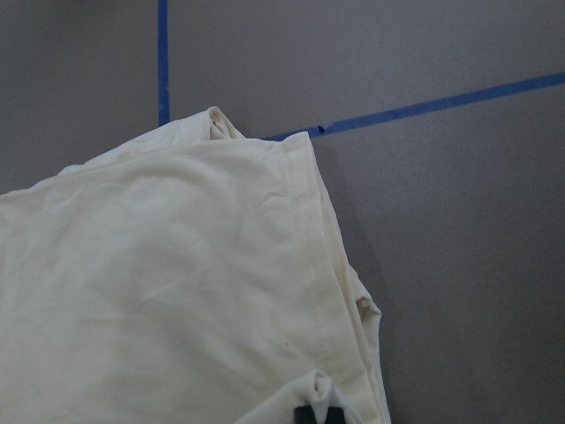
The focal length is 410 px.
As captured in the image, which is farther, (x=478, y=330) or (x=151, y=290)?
(x=151, y=290)

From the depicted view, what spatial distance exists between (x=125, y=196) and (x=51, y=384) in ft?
0.438

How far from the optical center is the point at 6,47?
0.441 m

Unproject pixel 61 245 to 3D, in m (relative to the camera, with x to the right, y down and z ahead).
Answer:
(-0.164, 0.025, 0.302)

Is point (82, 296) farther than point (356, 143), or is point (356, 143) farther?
point (356, 143)

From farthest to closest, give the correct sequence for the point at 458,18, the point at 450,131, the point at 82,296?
the point at 458,18 > the point at 450,131 > the point at 82,296

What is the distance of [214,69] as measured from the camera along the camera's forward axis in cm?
37.0

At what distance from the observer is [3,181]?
0.349 metres

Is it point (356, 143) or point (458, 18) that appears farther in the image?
point (458, 18)

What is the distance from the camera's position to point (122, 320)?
25.9 centimetres

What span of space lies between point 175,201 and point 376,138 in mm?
155

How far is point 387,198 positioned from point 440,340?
98 mm

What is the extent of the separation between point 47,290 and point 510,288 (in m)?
0.304

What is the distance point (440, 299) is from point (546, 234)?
0.262 ft

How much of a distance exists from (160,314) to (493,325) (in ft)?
0.650

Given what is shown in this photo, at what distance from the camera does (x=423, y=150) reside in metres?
0.295

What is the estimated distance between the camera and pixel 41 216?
12.44 inches

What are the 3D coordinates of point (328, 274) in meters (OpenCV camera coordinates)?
(0.028, 0.039, 0.248)

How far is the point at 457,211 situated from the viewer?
269 mm

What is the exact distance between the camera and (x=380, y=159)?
0.975ft

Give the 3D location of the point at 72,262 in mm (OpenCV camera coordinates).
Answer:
(-151, 37, 292)

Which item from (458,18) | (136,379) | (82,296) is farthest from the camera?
(458,18)

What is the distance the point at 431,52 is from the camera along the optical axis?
33.7 cm
